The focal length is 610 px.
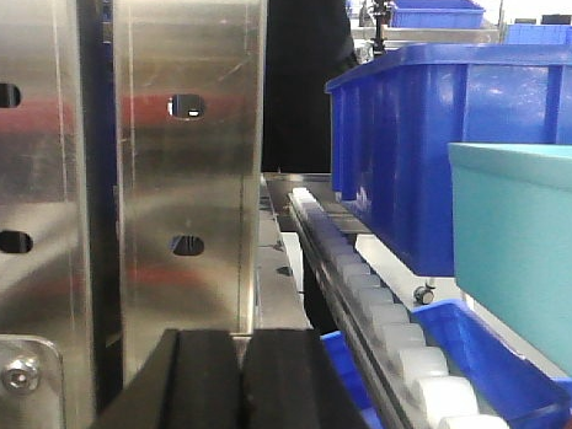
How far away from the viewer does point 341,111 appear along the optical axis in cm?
70.1

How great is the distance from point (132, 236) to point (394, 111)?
0.313m

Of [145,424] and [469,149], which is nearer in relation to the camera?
[145,424]

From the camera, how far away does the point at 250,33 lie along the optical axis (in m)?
0.216

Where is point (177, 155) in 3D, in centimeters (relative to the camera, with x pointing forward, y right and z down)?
(21.2, -3.8, -2.1)

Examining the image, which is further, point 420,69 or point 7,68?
point 420,69

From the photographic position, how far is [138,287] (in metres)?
0.220

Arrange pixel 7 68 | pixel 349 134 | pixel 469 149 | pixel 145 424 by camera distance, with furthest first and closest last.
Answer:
pixel 349 134 → pixel 469 149 → pixel 7 68 → pixel 145 424

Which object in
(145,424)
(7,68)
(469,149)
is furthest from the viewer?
(469,149)

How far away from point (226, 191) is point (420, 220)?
249 mm

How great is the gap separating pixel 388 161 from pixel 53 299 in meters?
0.331

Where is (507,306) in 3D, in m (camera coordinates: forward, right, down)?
(0.333, 0.114, 0.048)

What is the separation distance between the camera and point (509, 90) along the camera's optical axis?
44.2 cm

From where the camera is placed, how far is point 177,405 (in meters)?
0.092

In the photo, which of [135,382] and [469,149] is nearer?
[135,382]

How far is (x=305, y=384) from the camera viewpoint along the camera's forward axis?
96 mm

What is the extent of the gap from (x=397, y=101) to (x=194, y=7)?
0.292m

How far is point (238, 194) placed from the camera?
0.237m

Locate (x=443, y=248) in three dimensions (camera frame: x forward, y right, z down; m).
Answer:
(0.455, 0.113, 0.025)

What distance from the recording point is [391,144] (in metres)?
0.478

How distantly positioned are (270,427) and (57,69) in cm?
14.9

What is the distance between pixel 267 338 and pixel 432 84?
361 millimetres

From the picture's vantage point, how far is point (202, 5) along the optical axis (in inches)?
7.79
